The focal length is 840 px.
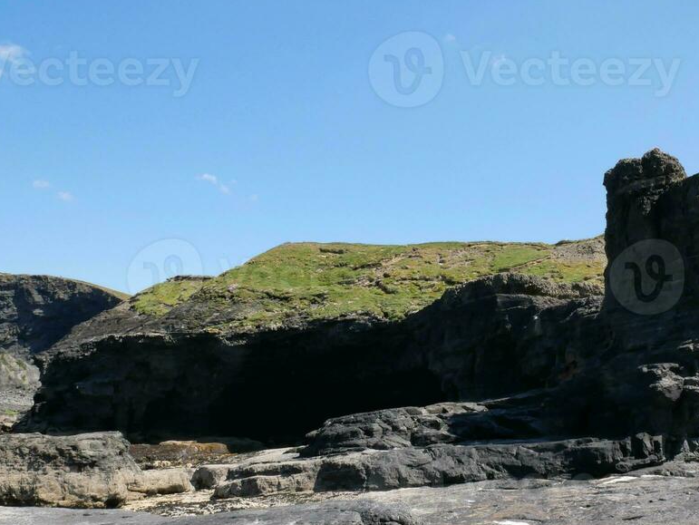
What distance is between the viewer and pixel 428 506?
1646cm

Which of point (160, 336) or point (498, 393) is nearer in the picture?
point (498, 393)

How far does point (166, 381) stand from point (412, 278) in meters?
17.2

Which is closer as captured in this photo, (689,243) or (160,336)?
(689,243)

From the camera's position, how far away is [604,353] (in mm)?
26716

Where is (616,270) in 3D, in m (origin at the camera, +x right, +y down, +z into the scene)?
(8.63, 0.27, 26.72)

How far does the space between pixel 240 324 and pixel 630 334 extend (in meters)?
28.6

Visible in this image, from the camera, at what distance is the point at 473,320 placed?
135 feet

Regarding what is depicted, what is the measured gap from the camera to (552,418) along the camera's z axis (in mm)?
24981

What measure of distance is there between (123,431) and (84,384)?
12.2 ft

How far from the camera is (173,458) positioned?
1480 inches

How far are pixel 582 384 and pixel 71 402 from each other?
3618 cm

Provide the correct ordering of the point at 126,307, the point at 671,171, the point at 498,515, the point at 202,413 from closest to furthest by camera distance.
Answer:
the point at 498,515, the point at 671,171, the point at 202,413, the point at 126,307

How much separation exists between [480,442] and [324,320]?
80.5 feet

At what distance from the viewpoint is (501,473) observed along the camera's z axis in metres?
21.0

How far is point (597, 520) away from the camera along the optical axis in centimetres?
1336

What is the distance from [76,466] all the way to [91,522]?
9.65 metres

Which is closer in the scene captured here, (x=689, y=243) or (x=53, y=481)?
(x=53, y=481)

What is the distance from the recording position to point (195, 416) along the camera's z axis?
165 feet

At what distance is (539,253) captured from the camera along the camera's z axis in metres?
62.0

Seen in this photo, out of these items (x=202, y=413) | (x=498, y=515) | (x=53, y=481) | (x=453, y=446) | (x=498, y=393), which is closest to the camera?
(x=498, y=515)

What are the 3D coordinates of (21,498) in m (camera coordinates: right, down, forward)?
(-6.61, 4.77, 17.14)

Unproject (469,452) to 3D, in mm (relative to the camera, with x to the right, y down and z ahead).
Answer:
(3146, 5002, 21727)
